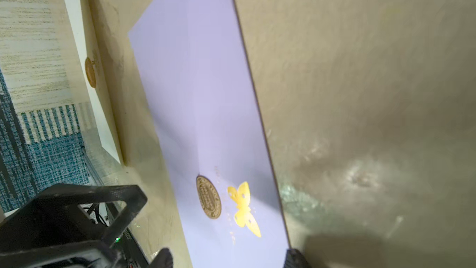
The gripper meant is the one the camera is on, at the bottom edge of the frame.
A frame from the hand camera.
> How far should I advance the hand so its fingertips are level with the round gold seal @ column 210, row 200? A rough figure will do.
5 cm
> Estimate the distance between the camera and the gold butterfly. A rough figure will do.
12 cm
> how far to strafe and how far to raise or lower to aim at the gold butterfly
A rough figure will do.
Right by 1 cm, up by 1 cm
